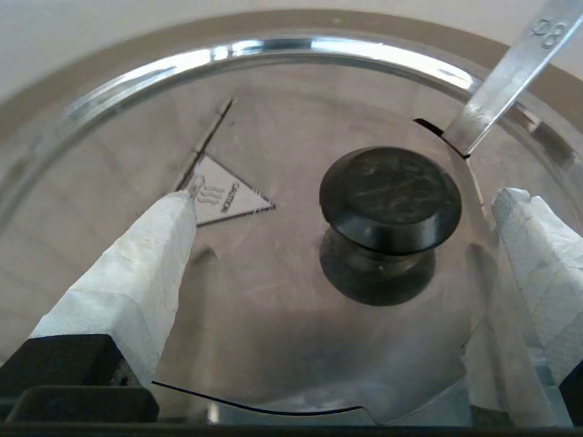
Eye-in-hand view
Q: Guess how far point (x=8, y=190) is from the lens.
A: About 0.163 m from the camera.
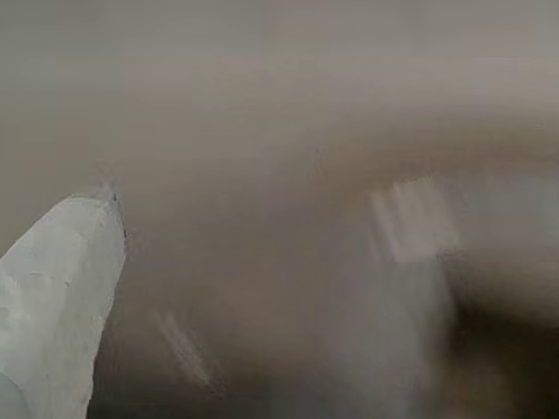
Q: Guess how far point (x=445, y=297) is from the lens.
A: About 0.270 m from the camera.
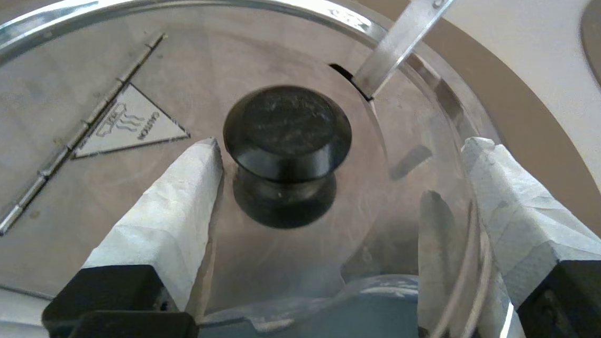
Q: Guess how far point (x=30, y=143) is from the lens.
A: About 0.142 m from the camera.
